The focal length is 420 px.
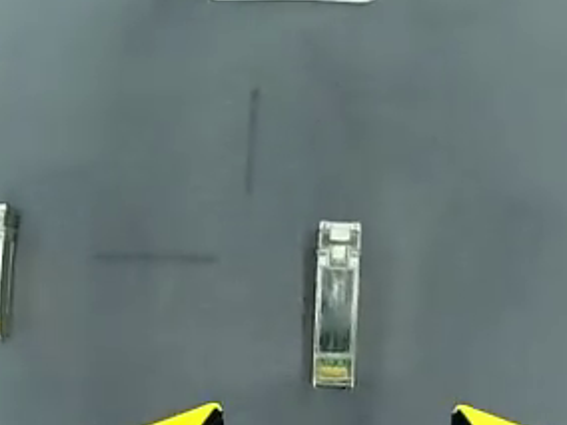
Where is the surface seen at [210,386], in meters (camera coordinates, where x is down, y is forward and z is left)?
(0.062, 0.142, 0.028)

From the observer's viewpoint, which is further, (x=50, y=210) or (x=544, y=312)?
(x=50, y=210)

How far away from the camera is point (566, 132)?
15.2 centimetres

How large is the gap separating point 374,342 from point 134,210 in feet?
0.338

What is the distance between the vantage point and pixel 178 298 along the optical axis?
0.490ft

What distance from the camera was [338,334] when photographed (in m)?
0.140

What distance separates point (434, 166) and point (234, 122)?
0.079m

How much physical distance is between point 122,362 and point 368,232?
105 mm

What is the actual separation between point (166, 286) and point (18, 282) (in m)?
0.073

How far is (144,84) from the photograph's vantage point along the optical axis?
0.169m

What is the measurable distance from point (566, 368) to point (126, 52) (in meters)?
0.232

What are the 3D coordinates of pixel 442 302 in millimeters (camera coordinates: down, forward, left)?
(32, 142, -57)

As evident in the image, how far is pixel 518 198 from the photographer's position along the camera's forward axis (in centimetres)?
14.8

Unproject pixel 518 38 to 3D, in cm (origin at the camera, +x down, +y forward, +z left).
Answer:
(-8.5, 16.3, -10.5)

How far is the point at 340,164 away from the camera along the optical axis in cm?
15.6

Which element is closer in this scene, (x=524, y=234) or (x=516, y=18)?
(x=524, y=234)

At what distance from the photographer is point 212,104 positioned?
0.164m

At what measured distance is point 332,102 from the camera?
0.161 metres

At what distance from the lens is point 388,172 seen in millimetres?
154

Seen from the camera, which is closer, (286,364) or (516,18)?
(286,364)

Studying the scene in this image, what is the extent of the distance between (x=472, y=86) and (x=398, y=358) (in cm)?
11.5
